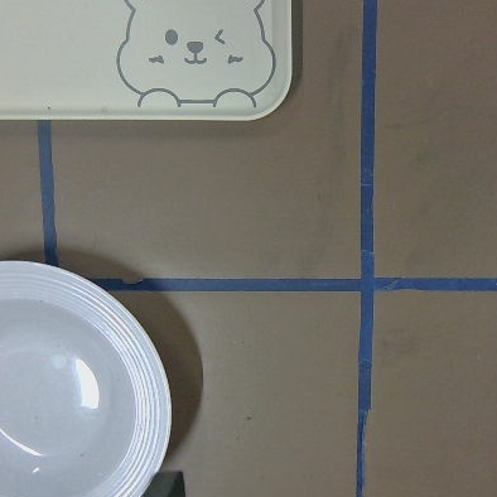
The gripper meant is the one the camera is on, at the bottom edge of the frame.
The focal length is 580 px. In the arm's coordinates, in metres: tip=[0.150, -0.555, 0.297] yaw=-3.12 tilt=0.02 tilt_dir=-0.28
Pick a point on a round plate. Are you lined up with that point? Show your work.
Round plate: at (40, 401)
Spot straight below the gripper: (341, 311)
Gap right in the picture ≈ -0.242 m
Gap up in the picture ≈ -0.070 m
Picture right, in the arm's axes = (cos(yaw), sin(yaw)) = (cos(-3.12), sin(-3.12)) = (-1.000, -0.022)
Picture up, in the arm's axes = (-sin(yaw), cos(yaw)) = (0.022, -1.000)
Move = gap right * picture right + gap up * picture up = -0.242 * (-1.000, -0.022) + (-0.070) * (0.022, -1.000) = (0.240, 0.075) m
Target = tip + move = (0.150, -0.555) + (0.240, 0.075) = (0.390, -0.480) m
Length of the move = sqrt(0.240^2 + 0.075^2) = 0.251 m
Lined up (within 0.02 m)? 0.251 >= 0.02, so no
